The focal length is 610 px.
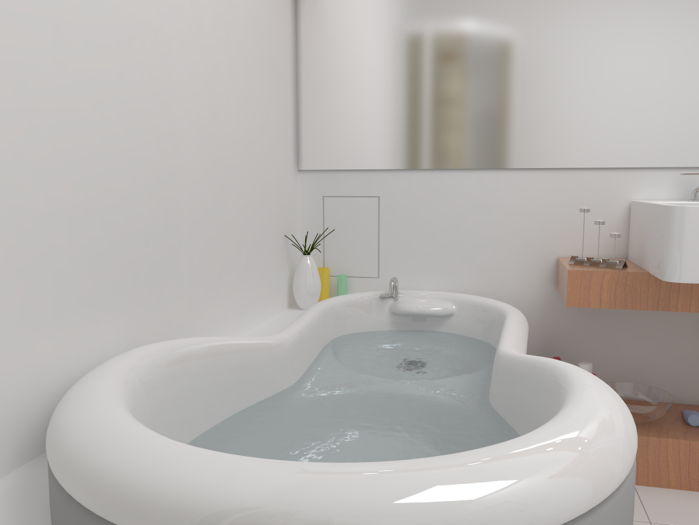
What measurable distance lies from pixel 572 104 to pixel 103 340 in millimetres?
1793

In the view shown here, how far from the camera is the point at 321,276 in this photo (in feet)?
8.21

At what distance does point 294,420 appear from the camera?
1.43 metres

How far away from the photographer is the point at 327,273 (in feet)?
8.21

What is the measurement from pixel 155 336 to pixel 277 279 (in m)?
0.85

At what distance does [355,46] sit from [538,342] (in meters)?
1.36

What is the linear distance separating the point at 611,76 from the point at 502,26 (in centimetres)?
43

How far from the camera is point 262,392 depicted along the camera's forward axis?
156 centimetres

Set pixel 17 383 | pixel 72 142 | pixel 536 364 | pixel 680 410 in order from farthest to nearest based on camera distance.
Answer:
pixel 680 410
pixel 536 364
pixel 72 142
pixel 17 383

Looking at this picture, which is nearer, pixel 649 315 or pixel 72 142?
pixel 72 142

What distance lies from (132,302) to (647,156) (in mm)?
1823

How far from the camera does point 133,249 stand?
4.56ft

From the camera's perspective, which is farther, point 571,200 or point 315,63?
point 315,63

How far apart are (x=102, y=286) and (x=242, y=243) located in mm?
730

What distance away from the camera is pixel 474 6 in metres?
2.26

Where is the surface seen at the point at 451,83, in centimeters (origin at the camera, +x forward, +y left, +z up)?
(231, -39, 68)

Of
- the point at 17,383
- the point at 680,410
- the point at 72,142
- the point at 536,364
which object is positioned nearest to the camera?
the point at 17,383

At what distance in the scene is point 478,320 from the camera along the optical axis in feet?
7.19

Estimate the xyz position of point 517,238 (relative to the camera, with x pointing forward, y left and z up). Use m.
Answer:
(2.33, -0.65, 0.09)

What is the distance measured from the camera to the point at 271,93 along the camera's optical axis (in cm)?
219

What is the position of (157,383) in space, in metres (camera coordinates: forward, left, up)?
(1.22, 0.39, -0.24)

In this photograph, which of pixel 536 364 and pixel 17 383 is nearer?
pixel 17 383

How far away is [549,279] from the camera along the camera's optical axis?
2.32m
